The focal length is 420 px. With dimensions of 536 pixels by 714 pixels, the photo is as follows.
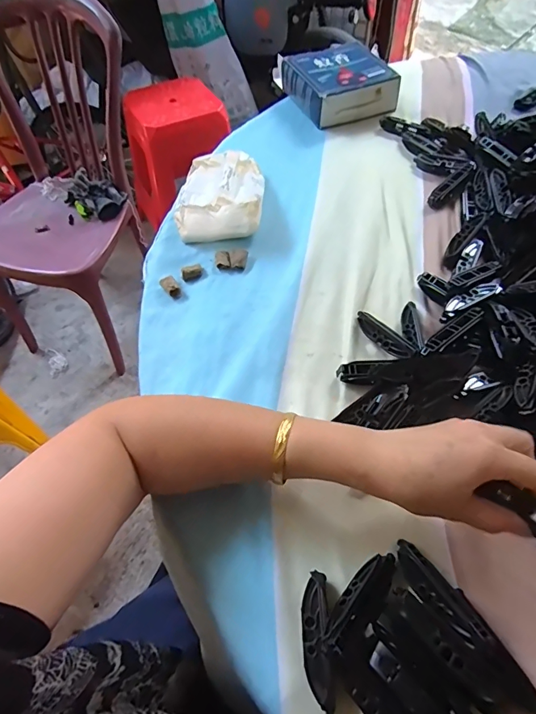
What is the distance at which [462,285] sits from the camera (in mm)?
427

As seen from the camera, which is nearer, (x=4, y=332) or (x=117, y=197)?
(x=117, y=197)

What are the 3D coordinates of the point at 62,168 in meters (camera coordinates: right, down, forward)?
(-0.811, -0.741, 1.665)

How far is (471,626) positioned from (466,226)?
41.0cm

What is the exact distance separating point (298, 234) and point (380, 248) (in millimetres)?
101

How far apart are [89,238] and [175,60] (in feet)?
4.858

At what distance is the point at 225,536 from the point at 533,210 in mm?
468

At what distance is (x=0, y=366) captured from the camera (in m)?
1.493

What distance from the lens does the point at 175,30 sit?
74.42 inches

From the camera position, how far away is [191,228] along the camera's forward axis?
51.1 cm

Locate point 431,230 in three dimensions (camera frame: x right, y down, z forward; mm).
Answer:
(204, -158, 528)

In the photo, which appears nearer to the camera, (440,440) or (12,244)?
(440,440)

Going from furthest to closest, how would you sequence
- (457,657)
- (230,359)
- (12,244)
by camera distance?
(12,244)
(230,359)
(457,657)

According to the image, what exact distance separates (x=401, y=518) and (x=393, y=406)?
0.091 meters

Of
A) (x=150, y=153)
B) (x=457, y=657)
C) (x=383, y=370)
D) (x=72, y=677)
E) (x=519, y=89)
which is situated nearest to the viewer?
(x=72, y=677)

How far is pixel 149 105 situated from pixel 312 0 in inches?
41.68

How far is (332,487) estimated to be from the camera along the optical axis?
1.150 feet

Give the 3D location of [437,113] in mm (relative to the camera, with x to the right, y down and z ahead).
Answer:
(270, -389, 674)

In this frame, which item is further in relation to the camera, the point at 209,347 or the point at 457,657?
the point at 209,347

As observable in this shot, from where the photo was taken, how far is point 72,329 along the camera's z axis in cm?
157.3

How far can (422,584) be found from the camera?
30.0 cm

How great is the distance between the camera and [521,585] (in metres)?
0.313

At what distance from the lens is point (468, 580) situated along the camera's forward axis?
0.315m
